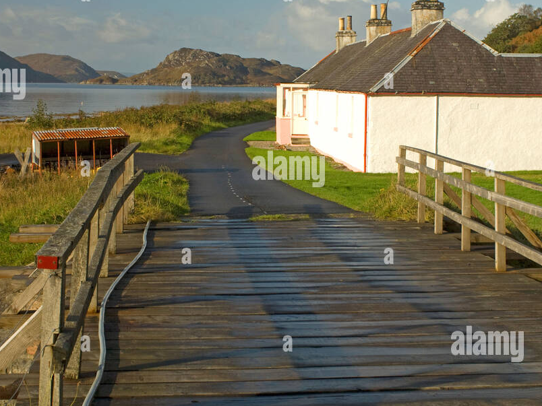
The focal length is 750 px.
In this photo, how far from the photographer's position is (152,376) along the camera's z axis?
5323mm

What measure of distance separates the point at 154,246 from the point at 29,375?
502 centimetres

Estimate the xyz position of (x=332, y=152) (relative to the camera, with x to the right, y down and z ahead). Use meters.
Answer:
(2.67, -2.21, 32.56)

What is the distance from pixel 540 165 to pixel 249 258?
2068cm

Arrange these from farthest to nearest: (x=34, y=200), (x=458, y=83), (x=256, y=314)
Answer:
(x=458, y=83) → (x=34, y=200) → (x=256, y=314)

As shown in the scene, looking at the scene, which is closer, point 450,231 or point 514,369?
point 514,369

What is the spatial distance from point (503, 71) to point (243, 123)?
36.2 meters

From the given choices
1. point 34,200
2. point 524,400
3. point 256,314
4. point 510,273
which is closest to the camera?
point 524,400

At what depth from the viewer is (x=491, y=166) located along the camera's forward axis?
27.3 m

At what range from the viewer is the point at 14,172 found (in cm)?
2595

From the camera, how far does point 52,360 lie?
4.01 m

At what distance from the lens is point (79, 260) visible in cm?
547

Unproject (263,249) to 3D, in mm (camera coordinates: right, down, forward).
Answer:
(-95, 637, 10242)

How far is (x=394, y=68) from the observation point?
26854mm

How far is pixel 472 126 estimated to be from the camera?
26826 mm

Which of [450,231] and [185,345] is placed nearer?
[185,345]

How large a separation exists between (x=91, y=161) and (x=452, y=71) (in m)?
13.7

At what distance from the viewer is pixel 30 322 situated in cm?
463

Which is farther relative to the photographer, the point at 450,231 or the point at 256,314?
the point at 450,231

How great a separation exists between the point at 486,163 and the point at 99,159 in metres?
14.5

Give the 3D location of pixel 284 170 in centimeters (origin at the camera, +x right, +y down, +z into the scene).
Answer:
(52, -122, 2805)

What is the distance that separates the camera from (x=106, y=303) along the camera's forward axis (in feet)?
22.8

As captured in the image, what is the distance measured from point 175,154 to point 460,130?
12.8 meters
